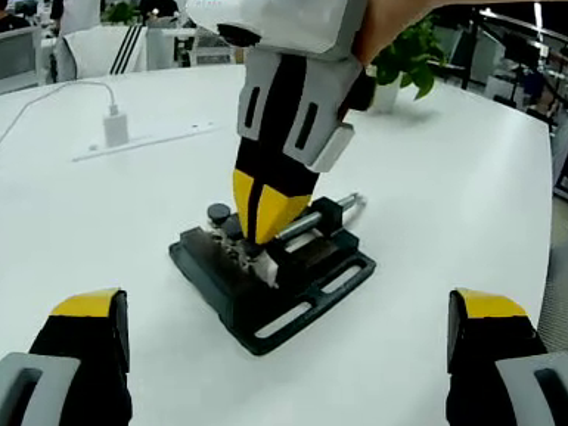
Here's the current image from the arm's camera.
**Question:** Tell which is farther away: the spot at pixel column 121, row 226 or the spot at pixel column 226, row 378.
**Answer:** The spot at pixel column 121, row 226.

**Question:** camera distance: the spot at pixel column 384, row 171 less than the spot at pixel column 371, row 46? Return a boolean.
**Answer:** False

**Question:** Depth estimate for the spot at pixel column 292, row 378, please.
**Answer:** About 198 millimeters.

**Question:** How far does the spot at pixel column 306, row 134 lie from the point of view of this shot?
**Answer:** About 165 millimeters.

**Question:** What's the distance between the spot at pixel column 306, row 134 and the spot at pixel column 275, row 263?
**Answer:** About 108 millimeters.

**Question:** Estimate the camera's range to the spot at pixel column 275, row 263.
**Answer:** About 235 millimeters.

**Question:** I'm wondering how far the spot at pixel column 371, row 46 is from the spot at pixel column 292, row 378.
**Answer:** About 216 millimeters.

